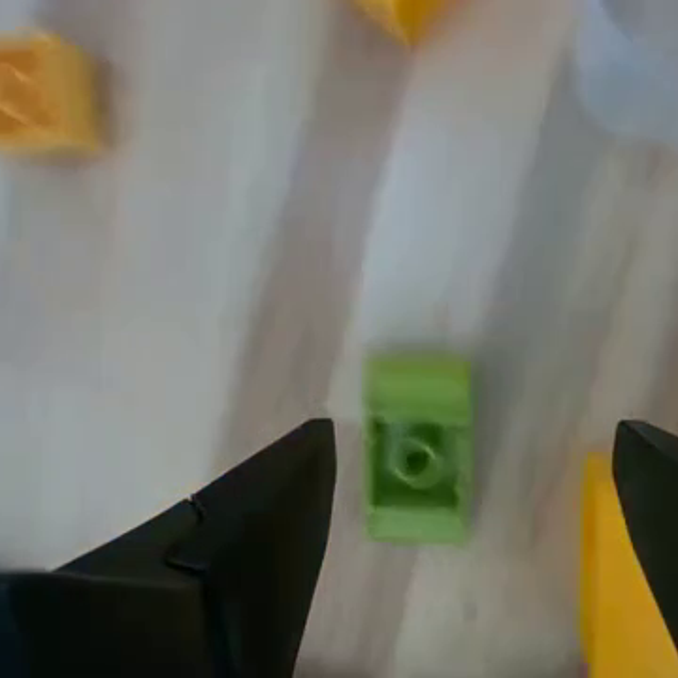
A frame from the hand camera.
> what sideways move puts the gripper in line with the orange brick near (27, 91)?
left by 0.133 m
> Please give the horizontal and the vertical move that line up the jaws with the small green brick near (417, 452).
left by 0.013 m and down by 0.042 m
> Moving forward 0.17 m along where it's aimed, does the hand stay short of the orange brick near (27, 91)? True or false?
false
> fingertips to the small green brick near (417, 452), forward component along the gripper's pointing direction only?
0.072 m
